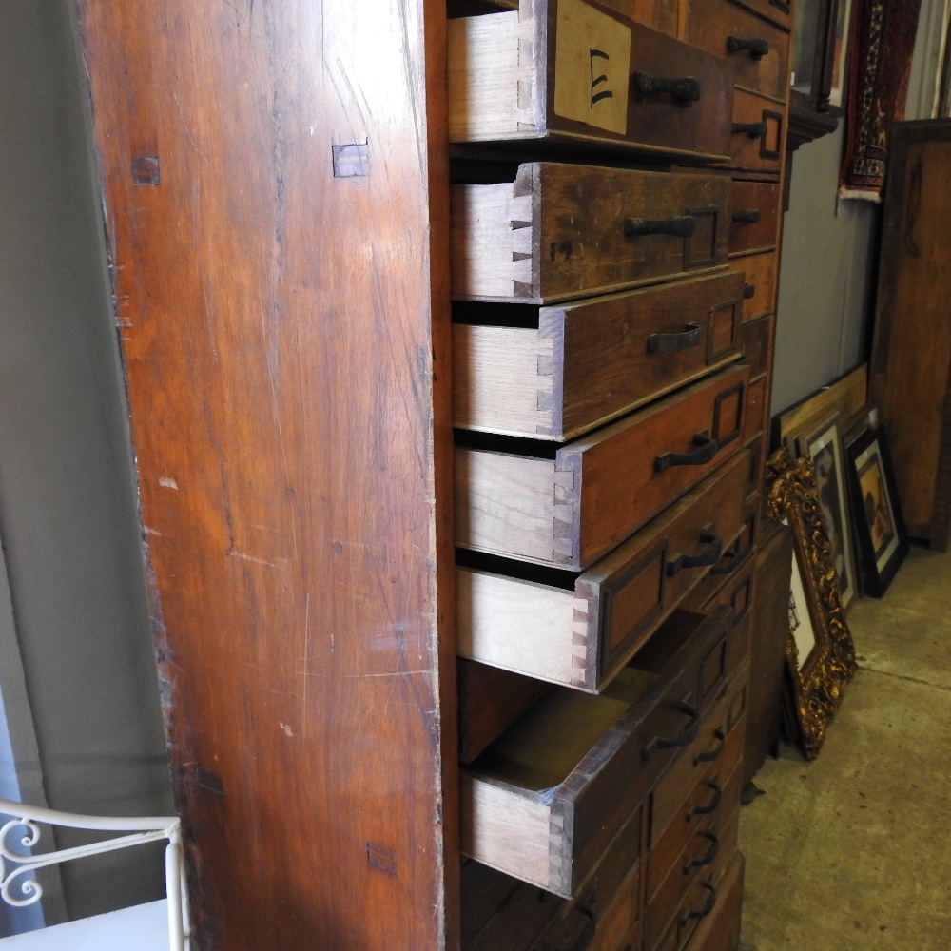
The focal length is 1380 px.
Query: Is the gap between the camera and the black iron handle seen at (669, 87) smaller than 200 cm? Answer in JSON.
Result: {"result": true}
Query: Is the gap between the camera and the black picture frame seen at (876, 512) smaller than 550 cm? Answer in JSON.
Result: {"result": true}
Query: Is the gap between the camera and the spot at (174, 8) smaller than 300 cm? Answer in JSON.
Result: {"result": true}
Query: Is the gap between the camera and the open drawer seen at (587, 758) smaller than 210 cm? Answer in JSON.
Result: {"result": true}
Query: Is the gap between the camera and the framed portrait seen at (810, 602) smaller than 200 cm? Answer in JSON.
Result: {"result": false}
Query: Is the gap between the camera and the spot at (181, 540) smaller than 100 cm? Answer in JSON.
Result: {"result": false}
